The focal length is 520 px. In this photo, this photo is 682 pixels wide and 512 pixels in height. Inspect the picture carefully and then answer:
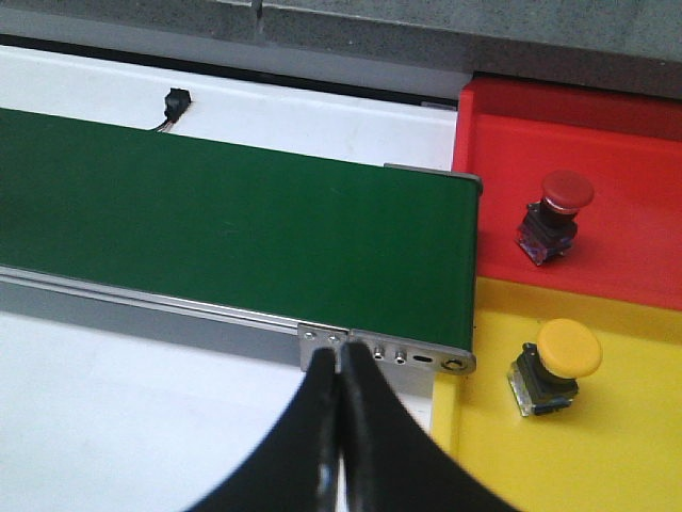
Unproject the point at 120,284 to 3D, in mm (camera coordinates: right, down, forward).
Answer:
(-143, 27, 348)

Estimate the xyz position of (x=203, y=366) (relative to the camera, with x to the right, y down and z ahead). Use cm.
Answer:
(-9.9, 9.0, 38.9)

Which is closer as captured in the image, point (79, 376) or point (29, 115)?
point (79, 376)

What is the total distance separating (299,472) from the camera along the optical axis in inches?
2.70

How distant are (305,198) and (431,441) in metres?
0.330

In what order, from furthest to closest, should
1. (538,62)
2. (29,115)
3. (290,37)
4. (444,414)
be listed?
1. (290,37)
2. (538,62)
3. (29,115)
4. (444,414)

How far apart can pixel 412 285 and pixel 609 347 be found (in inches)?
6.64

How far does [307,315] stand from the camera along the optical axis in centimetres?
33.8

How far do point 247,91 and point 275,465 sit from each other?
55.7cm

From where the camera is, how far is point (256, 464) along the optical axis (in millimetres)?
71

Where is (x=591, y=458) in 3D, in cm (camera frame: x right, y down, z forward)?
(16.8, 14.1, 35.0)

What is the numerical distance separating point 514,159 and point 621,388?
0.778 feet

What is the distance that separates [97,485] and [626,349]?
1.254 feet

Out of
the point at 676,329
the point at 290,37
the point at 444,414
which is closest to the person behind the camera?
the point at 444,414

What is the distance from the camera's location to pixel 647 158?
525 mm

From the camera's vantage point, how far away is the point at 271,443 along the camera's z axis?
0.251 ft

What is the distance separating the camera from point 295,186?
40.6 centimetres

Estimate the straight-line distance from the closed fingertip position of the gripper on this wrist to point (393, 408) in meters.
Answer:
0.032

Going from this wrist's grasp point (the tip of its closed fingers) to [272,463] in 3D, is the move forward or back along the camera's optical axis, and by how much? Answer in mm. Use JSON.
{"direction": "back", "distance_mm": 46}

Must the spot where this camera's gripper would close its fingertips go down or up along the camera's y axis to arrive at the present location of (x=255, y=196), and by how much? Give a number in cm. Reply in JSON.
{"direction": "up", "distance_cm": 6.8}

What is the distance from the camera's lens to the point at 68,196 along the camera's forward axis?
15.53 inches

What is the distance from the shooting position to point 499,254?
452 millimetres

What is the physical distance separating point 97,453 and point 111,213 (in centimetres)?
16.4

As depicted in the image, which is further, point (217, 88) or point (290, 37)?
point (217, 88)

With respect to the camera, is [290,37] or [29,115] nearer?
[29,115]

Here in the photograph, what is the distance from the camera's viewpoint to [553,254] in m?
0.435

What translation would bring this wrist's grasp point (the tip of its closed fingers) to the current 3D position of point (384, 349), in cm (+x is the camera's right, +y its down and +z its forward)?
(2.6, 3.5, 21.5)
